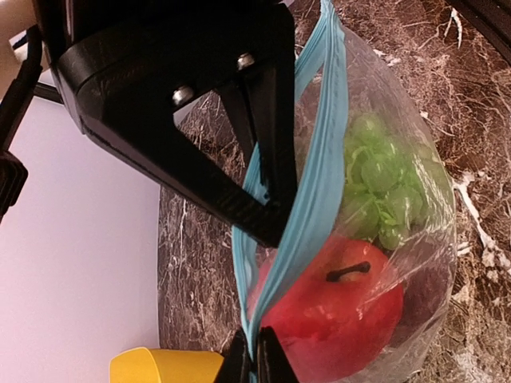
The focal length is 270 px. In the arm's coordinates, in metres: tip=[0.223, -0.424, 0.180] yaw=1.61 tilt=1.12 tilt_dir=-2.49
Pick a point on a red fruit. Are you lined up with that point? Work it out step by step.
Red fruit: pixel (334, 321)
Spot straight below the gripper: (295, 332)
Gap right in the image ≈ 0.011 m
Gap up in the image ≈ 0.004 m
Image right, in the arm's axes = (cos(yaw), sin(yaw)) = (cos(1.61), sin(1.61)) = (-0.039, 0.999)
Image up, in the arm's axes = (-sin(yaw), cos(yaw)) = (-0.999, -0.039)
Move = gap right × image right + gap up × image up = 0.011 × (-0.039, 0.999) + 0.004 × (-0.999, -0.039) = (-0.004, 0.011) m
Goal = tip + move = (0.223, -0.424) + (-0.004, 0.011) = (0.219, -0.413) m
Distance to move = √((-0.004)² + 0.011²) = 0.012 m
Lined up (within 0.02 m)? 0.012 < 0.02, so yes
